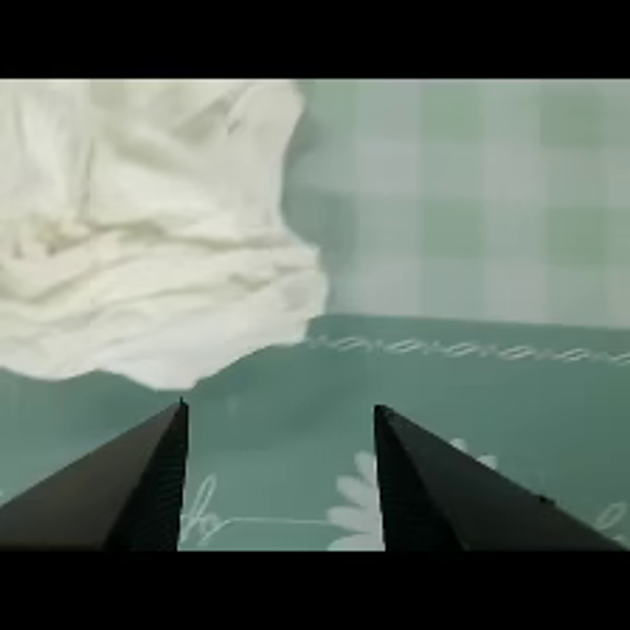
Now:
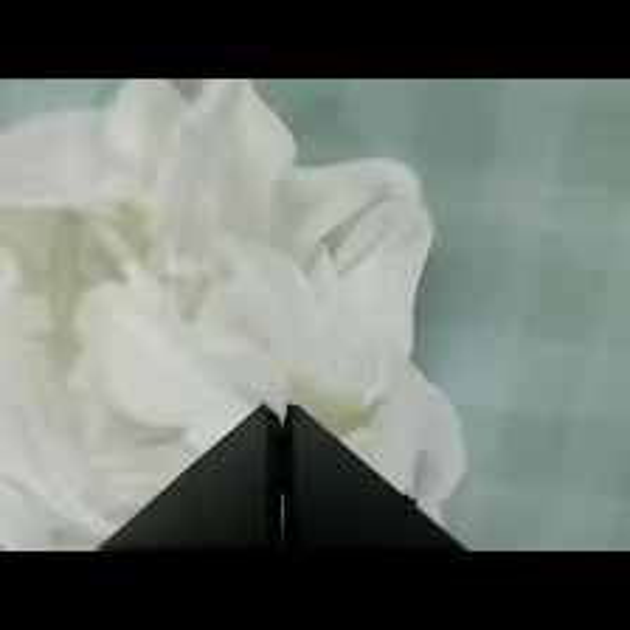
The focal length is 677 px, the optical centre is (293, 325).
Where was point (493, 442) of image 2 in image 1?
[418, 231]
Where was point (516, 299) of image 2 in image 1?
[422, 102]
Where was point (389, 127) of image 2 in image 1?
out of view
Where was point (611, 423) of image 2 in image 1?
[520, 208]
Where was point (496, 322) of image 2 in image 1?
[408, 123]
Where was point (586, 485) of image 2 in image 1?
[504, 265]
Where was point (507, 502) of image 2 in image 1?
[436, 284]
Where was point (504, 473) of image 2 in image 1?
[431, 259]
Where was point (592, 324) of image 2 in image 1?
[490, 120]
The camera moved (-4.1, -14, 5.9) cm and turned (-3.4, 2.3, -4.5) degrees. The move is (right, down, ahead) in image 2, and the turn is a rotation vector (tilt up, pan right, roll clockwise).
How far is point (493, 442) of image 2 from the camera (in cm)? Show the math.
Match in image 1: (418, 231)
Lens distortion: small
Corrected for the turn = (418, 231) rotated by (3.4, -2.3, 4.5) degrees = (400, 200)
Disparity in y = 200 − 442 = -242 px
Pixels from centre = 200 − 325 = -125 px
Depth = (focal length × move down − pixels from centre × move ahead) / disparity = (677 × (-14) − (-125) × 5.9) / (-242) = (-9478 − (-737.5)) / (-242) = -8740.5 / (-242) = 36.1 cm
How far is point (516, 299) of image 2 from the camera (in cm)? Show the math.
Match in image 1: (422, 102)
Lens distortion: small
Corrected for the turn = (422, 102) rotated by (3.4, -2.3, 4.5) degrees = (415, 68)
Disparity in y = 68 − 299 = -231 px
Pixels from centre = 68 − 325 = -257 px
Depth = (focal length × move down − pixels from centre × move ahead) / disparity = (677 × (-14) − (-257) × 5.9) / (-231) = (-9478 − (-1516.3)) / (-231) = -7961.7 / (-231) = 34.5 cm
